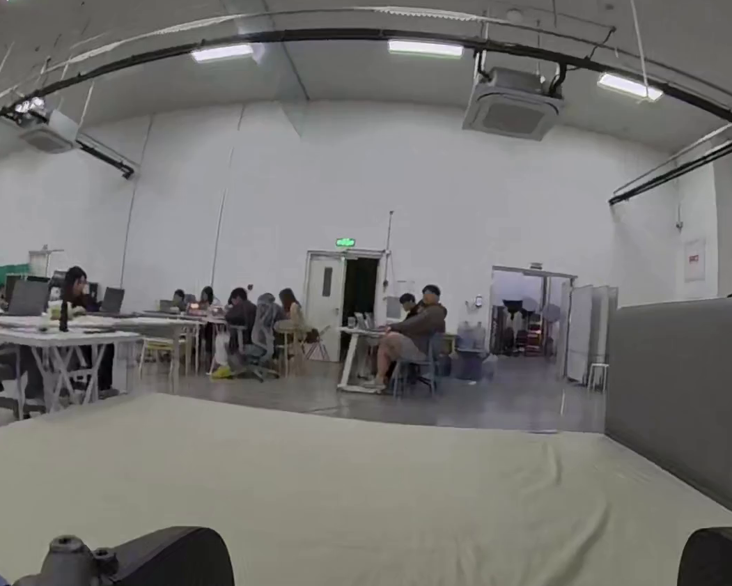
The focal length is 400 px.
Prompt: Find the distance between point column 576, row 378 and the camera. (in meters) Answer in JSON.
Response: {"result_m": 6.244}

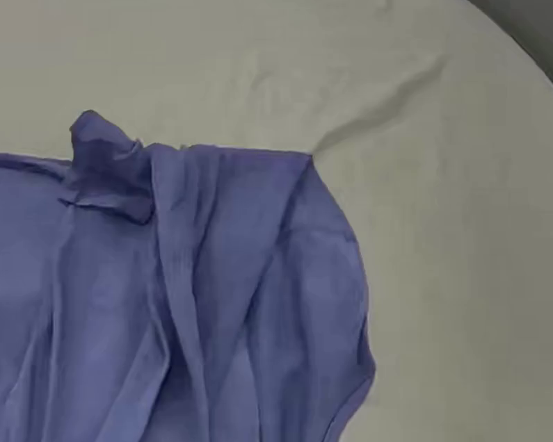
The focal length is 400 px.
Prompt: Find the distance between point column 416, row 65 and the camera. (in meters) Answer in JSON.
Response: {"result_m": 0.565}

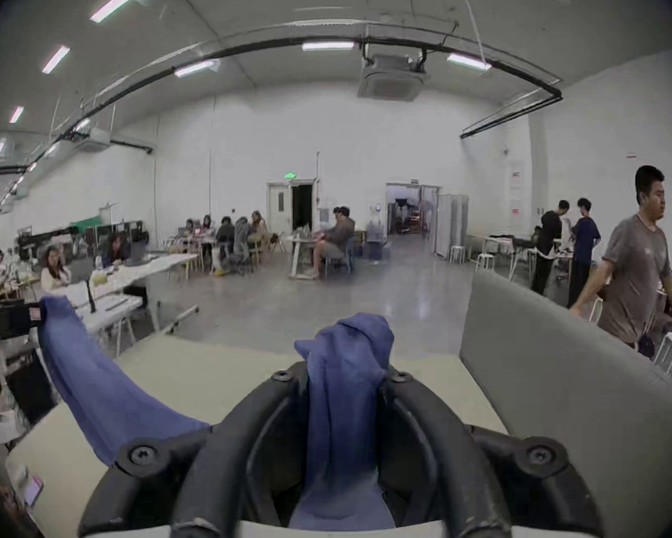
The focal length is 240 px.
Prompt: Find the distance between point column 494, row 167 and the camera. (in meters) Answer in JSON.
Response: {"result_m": 6.267}

